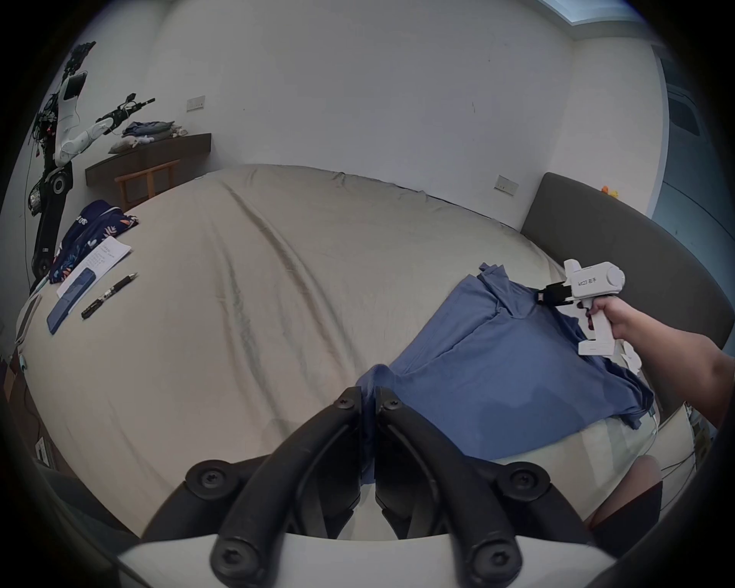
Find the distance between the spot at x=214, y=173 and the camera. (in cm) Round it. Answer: ~85 centimeters
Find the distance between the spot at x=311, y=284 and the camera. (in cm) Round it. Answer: ~33 centimeters
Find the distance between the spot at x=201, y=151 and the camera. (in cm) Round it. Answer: ~94 centimeters
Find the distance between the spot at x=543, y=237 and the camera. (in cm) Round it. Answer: ~105 centimeters
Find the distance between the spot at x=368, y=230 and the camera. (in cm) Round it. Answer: ~55 centimeters
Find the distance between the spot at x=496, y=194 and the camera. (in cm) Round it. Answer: ~119 centimeters
